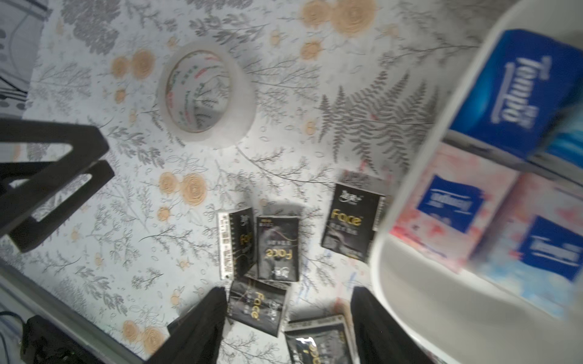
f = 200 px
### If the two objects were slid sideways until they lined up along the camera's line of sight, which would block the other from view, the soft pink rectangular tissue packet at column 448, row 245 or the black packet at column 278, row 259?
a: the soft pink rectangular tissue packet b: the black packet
a

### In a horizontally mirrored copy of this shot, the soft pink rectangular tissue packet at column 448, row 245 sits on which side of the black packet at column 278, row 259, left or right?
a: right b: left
b

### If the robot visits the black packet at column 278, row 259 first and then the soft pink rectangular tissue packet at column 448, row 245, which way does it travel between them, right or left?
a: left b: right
b

